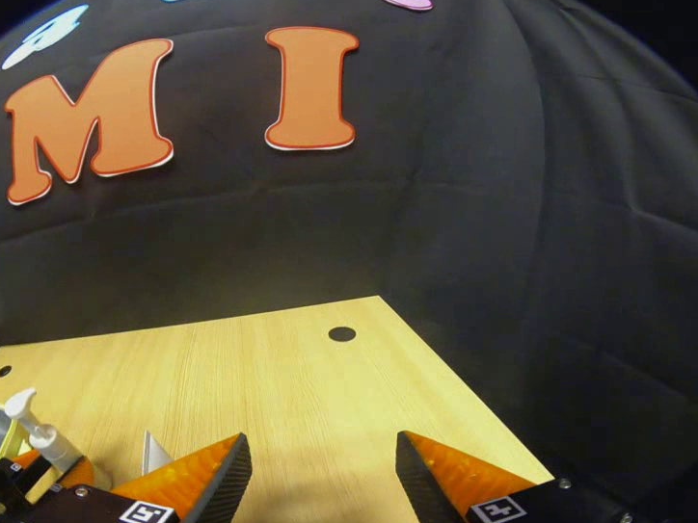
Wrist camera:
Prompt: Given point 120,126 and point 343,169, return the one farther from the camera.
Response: point 343,169

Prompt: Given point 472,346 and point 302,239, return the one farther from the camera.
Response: point 472,346

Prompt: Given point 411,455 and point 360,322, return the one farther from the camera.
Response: point 360,322

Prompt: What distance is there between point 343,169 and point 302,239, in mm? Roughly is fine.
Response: approximately 173 millimeters

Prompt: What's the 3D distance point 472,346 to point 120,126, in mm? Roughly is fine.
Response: approximately 920 millimeters

